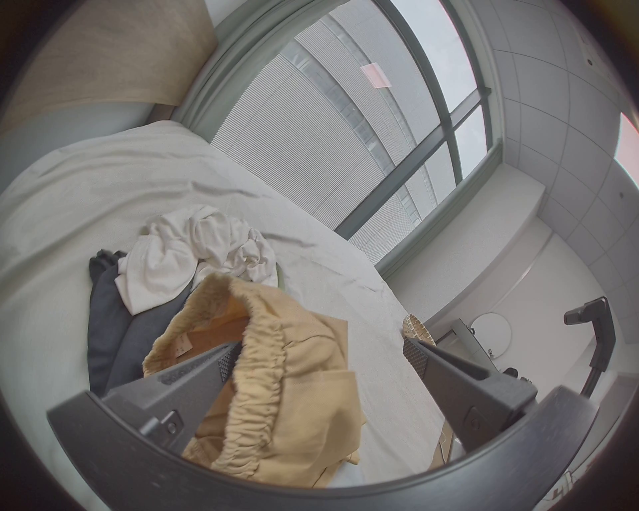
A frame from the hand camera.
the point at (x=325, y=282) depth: 59.6 cm
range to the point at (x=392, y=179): 148.5 cm
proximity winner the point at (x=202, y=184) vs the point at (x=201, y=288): The point at (x=201, y=288)
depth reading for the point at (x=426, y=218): 184.2 cm
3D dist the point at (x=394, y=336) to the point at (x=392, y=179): 139.3 cm
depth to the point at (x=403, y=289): 213.7 cm
